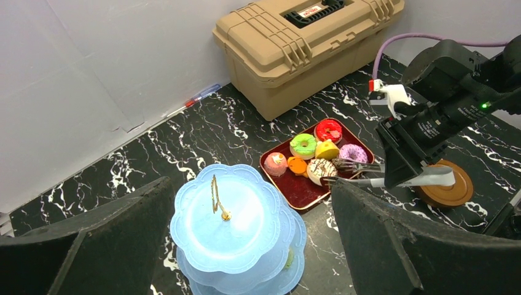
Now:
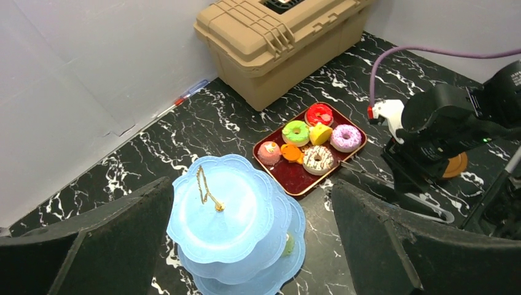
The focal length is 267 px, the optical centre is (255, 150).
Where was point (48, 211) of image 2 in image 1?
[50, 200]
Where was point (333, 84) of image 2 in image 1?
[345, 101]
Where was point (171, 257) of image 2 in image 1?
[168, 259]
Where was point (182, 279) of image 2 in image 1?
[178, 283]
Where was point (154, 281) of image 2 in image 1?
[151, 282]
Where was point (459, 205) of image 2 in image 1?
hidden
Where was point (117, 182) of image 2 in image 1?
[121, 178]
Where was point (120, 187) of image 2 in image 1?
[123, 183]
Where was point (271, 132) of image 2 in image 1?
[279, 143]
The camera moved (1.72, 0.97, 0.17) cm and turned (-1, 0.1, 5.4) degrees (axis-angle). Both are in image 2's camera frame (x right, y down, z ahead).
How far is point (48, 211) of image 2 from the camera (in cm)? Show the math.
In image 1: (50, 200)
Lens distortion: small
Without the rotation = (50, 200) rotated by (1, -0.1, -5.4) degrees = (55, 214)
Parallax in x = 55 - 48 = 7 px, too small to triangulate
Depth by eye ≈ 64.3 cm
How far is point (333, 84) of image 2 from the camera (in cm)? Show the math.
In image 1: (345, 101)
Lens distortion: small
Without the rotation = (345, 101) rotated by (1, -0.1, -5.4) degrees = (340, 88)
Parallax in x = 340 - 333 = 7 px, too small to triangulate
Depth by eye ≈ 74.4 cm
